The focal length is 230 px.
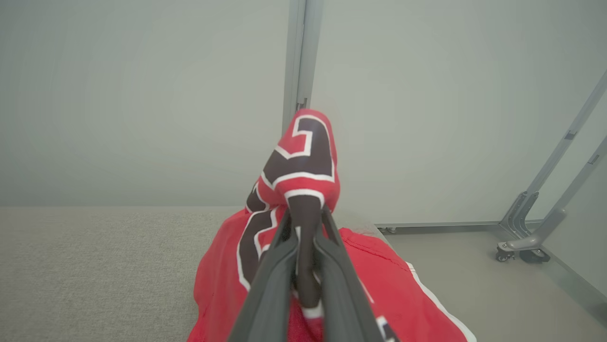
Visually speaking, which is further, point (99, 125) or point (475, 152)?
point (475, 152)

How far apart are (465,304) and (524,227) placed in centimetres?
50.9

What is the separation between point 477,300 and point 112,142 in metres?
1.13

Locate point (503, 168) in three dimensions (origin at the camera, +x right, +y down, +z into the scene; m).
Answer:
(0.715, -0.076, 0.812)

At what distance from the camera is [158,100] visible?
21.00 inches

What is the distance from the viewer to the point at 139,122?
54.9 cm

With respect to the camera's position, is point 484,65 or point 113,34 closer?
point 113,34

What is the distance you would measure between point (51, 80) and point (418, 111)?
0.88 metres

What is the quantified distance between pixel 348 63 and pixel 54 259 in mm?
635

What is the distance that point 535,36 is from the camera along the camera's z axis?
22.92 inches

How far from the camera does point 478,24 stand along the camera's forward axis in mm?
553

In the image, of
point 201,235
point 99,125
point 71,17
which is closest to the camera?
point 201,235

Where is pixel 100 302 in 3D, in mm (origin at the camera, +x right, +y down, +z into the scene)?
(-204, 114, 228)

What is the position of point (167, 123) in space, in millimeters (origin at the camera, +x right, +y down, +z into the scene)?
(-328, -161, 561)

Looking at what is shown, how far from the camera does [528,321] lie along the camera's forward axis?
67.4cm

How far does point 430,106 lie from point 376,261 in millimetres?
574

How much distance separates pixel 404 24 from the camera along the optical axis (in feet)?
1.76

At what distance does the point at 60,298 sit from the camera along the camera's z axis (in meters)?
0.23

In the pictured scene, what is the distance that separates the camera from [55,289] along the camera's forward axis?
23.2 cm

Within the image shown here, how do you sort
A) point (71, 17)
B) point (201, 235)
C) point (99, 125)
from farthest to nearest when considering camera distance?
point (99, 125), point (71, 17), point (201, 235)

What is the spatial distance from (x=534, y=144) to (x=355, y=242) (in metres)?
0.92

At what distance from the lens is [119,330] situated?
20.9cm

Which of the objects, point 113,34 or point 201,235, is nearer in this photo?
point 201,235
